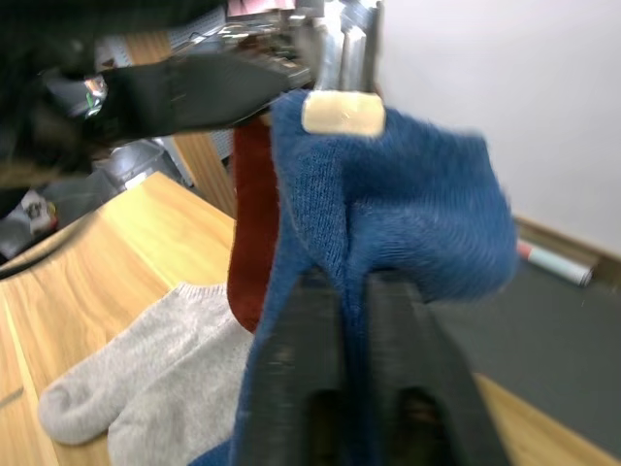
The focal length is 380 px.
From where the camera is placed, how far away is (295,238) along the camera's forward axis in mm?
97

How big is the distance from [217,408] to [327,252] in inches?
9.02

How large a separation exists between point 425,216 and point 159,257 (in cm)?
39.2

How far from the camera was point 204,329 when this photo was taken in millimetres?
324

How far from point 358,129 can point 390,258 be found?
0.114ft

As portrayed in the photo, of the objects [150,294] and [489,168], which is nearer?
[489,168]

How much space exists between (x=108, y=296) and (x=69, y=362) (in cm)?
7.5

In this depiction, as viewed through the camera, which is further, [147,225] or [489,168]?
[147,225]

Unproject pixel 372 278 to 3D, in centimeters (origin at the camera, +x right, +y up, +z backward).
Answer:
(1.3, -1.0, -8.3)

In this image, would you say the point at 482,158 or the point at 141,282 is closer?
the point at 482,158

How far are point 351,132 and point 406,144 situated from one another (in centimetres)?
1.4

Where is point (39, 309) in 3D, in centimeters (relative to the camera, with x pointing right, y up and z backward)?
(-30.4, -8.5, -41.8)

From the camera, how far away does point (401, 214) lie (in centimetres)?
9.5

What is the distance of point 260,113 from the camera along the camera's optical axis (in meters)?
0.13

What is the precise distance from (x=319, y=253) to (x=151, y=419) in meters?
0.26

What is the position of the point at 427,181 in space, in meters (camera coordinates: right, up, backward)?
(0.030, 0.013, -0.100)

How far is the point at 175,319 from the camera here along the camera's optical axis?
0.34 metres

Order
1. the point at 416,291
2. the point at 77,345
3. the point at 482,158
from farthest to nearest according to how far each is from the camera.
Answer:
the point at 77,345 → the point at 482,158 → the point at 416,291

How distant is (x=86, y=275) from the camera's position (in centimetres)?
44.1

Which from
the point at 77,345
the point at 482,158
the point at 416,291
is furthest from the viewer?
the point at 77,345

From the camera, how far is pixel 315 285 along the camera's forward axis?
0.08 m

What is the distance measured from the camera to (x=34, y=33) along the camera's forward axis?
9.3 cm

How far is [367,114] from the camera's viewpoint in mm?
99
